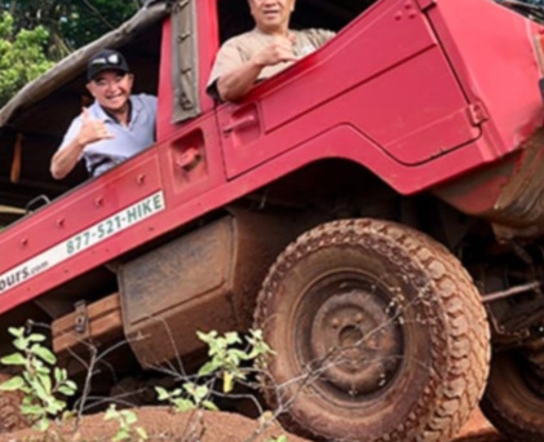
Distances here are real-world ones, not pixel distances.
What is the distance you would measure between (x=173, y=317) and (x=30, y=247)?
1.19 m

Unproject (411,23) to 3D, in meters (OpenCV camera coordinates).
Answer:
(0.51, -0.72, 3.53)

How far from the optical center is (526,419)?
15.0ft

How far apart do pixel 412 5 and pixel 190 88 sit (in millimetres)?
1202

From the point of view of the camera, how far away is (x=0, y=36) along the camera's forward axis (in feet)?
50.9

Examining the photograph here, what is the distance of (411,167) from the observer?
138 inches

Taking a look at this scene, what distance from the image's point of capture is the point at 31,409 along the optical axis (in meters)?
2.80

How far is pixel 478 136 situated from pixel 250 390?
172 centimetres

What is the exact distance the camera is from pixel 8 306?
5.21 metres

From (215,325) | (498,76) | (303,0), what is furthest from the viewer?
(303,0)

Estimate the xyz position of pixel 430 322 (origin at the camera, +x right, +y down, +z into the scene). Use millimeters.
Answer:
(557, 358, 3396)

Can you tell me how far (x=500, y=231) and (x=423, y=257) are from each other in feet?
1.14

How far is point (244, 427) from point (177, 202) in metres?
1.28

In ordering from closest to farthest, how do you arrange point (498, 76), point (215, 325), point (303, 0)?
point (498, 76)
point (215, 325)
point (303, 0)

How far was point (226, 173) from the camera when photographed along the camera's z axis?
4.11 meters

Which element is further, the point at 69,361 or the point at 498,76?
the point at 69,361

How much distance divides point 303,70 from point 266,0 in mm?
515

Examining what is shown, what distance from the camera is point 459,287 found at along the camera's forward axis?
11.3ft

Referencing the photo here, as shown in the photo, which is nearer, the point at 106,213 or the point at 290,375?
the point at 290,375

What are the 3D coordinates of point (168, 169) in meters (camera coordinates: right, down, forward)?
(-0.48, -0.23, 4.38)

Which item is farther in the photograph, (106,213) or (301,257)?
(106,213)

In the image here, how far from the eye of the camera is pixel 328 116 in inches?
148

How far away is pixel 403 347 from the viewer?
138 inches
